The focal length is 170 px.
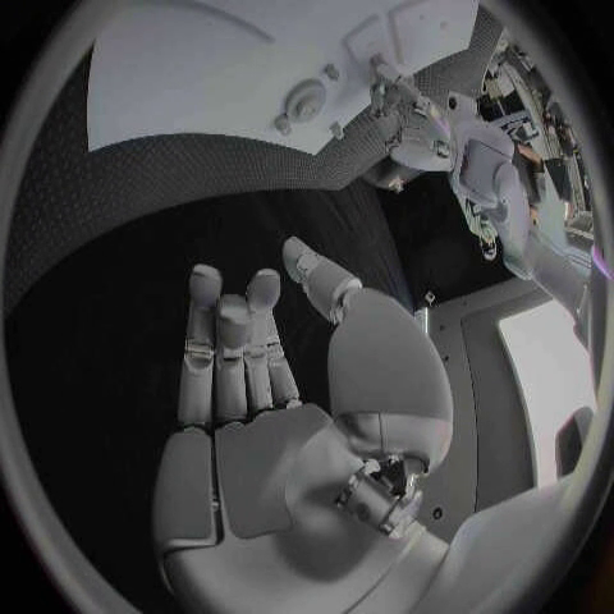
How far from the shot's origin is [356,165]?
554 millimetres

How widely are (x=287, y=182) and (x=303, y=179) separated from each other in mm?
68

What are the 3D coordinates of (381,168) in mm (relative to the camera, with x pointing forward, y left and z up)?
(1248, -706, 979)

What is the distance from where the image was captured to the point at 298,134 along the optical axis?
250 millimetres

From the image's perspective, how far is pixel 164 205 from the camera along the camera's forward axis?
0.646ft

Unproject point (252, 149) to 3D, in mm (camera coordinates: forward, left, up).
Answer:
(225, 79, 201)

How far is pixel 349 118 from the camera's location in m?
0.258

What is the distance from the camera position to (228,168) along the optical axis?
23.2cm

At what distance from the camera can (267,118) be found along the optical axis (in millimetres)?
180

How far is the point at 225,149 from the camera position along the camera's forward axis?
19.1 cm

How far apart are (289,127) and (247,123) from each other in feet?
0.197

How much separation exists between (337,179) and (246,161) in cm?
48.3

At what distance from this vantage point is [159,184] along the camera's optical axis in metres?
0.159

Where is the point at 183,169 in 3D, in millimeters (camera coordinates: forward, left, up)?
(170, 158, 146)

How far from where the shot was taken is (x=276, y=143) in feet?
0.802
